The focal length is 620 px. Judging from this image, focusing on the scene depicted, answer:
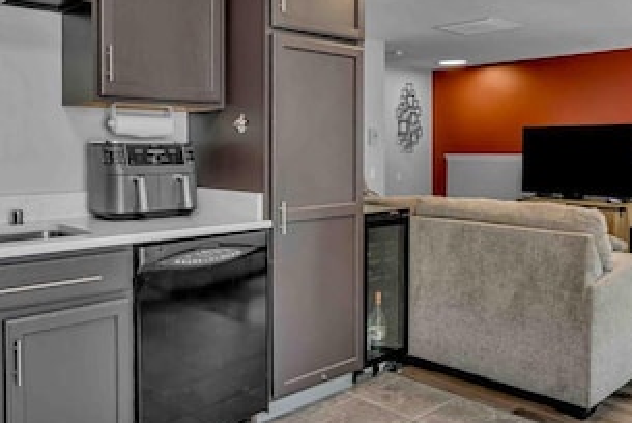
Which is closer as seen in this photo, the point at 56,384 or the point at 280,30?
the point at 56,384

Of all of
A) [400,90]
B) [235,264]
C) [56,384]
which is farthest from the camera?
[400,90]

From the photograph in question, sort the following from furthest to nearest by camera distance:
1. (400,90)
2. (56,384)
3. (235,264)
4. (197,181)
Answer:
(400,90)
(197,181)
(235,264)
(56,384)

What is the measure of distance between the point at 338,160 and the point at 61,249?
1.39m

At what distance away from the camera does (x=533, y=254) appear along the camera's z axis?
117 inches

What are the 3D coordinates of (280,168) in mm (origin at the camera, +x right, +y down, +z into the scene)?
(-158, -196, 2764)

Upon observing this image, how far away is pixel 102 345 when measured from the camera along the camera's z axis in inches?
88.4

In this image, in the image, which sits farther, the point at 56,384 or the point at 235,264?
the point at 235,264

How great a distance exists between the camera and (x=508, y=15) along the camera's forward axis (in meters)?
5.40

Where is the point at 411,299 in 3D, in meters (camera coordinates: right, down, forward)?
(0.53, 0.48, 3.53)

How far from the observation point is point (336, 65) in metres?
2.95

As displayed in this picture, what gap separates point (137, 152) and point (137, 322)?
79cm

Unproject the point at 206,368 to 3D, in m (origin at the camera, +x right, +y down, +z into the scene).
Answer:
(-0.44, 0.62, 2.55)

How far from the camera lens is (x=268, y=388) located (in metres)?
2.79

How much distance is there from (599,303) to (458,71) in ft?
20.6

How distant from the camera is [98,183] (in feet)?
9.00

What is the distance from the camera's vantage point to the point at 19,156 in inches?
104

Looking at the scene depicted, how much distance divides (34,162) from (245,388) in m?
1.33

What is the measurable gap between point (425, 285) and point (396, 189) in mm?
4931

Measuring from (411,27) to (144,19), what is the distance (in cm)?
384

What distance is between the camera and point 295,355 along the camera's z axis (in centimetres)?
290

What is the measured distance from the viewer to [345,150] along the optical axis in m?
3.04
